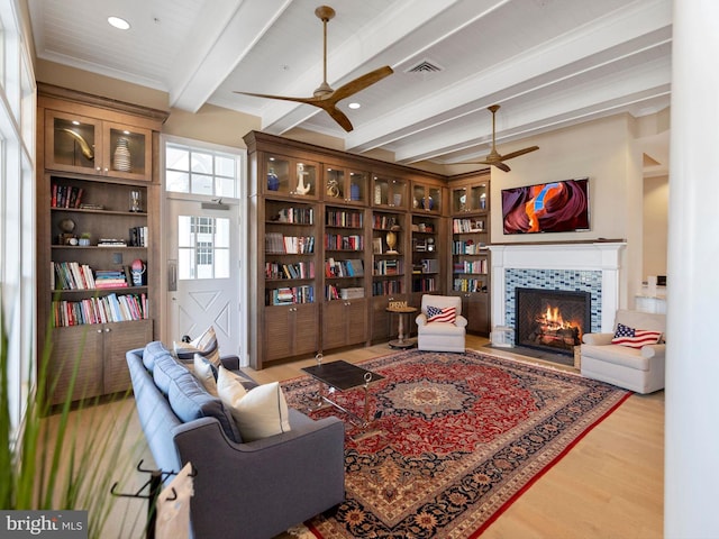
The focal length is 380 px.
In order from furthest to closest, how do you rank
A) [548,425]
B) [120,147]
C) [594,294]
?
[594,294] > [120,147] > [548,425]

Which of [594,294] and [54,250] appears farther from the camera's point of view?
[594,294]

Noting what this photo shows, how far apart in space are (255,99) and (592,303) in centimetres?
513

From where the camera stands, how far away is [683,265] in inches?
39.6

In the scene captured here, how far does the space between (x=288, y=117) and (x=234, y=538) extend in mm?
4160

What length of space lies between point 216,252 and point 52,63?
7.84 ft

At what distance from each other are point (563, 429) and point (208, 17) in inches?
173

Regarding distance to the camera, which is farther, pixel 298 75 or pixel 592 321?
pixel 592 321

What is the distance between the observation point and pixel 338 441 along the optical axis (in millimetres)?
2105

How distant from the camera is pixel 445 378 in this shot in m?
4.36

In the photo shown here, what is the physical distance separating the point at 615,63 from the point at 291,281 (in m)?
4.40

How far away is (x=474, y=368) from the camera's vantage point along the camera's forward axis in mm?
4723

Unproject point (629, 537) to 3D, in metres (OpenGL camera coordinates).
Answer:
(1.41, -1.40, -1.98)

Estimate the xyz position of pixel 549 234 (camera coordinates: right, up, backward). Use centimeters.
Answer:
(282, 52, -559)

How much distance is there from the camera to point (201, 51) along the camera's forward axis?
3.20m

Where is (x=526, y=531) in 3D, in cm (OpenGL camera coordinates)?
(89, -140, -202)

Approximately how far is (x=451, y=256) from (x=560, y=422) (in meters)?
4.19

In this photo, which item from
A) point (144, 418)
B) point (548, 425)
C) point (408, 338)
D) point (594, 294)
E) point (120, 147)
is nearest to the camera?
point (144, 418)

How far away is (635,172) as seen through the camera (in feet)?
16.3

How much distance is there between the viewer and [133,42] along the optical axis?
3.41m

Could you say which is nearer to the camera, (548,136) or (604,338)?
(604,338)

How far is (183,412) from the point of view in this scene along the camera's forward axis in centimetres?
185

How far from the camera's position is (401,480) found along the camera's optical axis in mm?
2459
